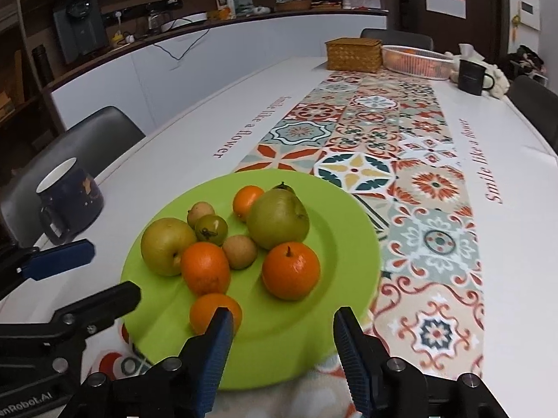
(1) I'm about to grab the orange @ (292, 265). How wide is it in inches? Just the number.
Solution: 1.6
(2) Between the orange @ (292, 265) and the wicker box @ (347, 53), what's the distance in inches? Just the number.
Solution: 30.1
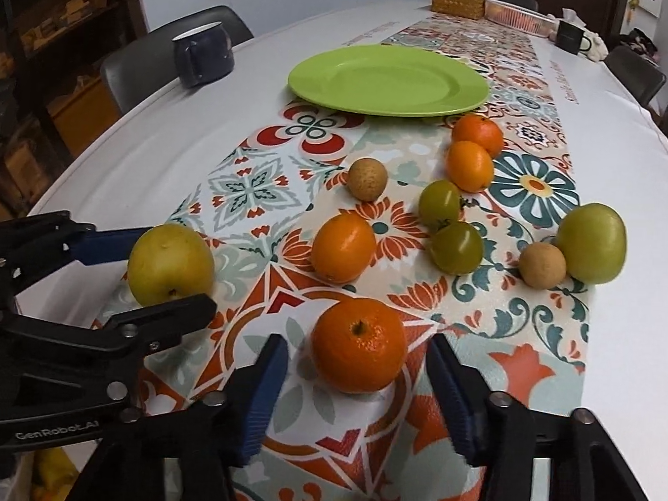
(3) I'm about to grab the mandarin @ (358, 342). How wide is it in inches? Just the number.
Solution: 1.5
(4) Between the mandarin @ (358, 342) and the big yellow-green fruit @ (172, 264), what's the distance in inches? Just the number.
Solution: 3.6
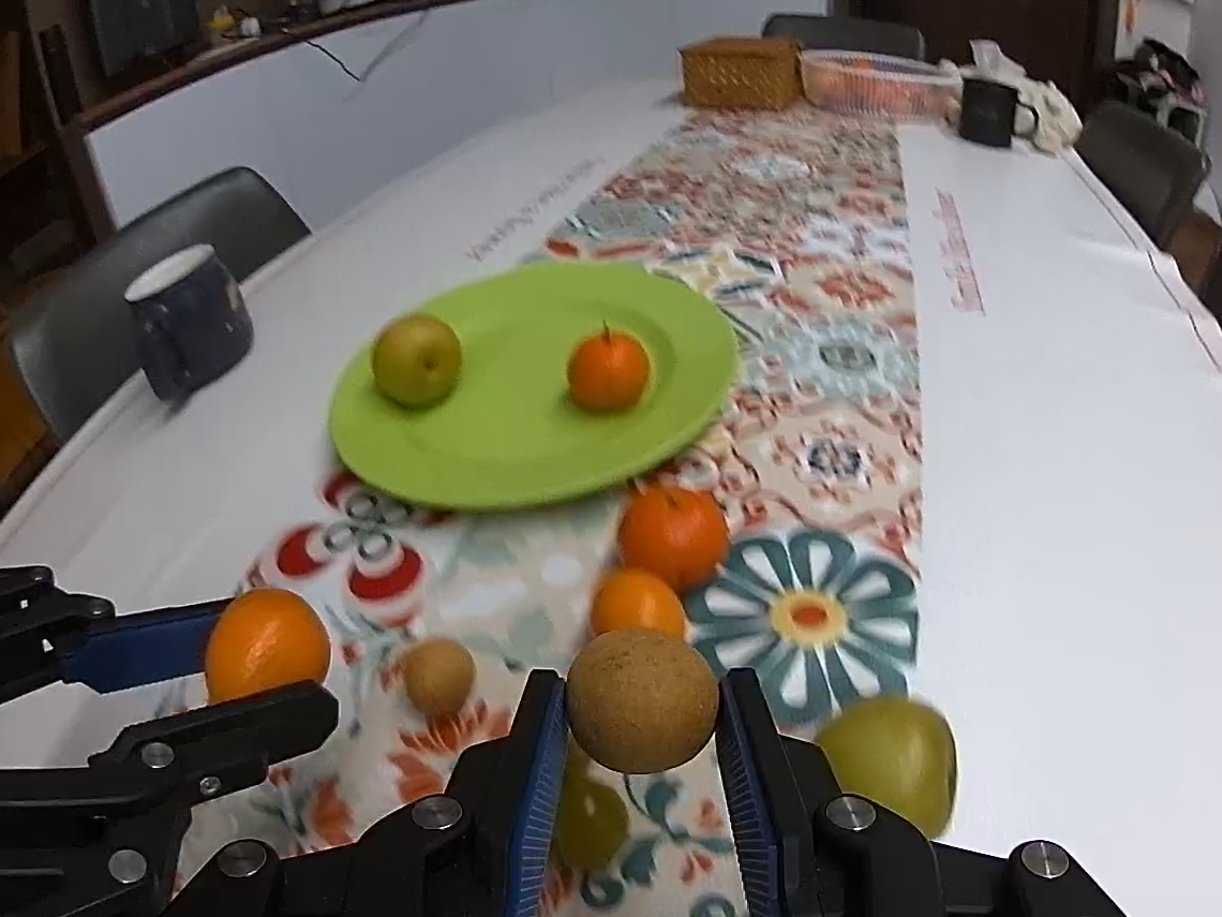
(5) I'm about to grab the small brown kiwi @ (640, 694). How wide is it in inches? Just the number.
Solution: 1.0
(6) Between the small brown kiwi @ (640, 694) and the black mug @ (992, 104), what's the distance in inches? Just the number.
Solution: 37.6
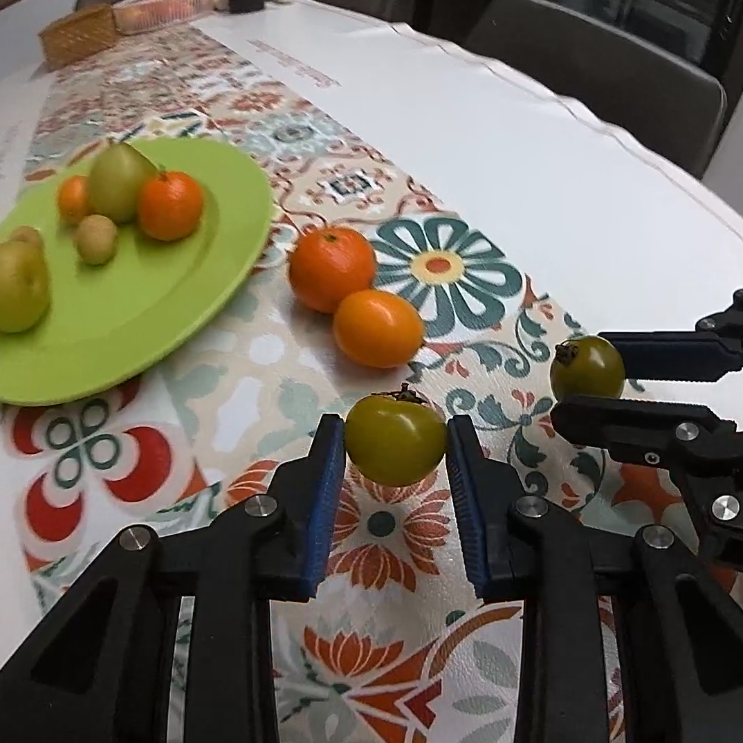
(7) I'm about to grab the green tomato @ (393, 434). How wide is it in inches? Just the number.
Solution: 1.1
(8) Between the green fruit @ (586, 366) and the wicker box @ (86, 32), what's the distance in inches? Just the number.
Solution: 38.0
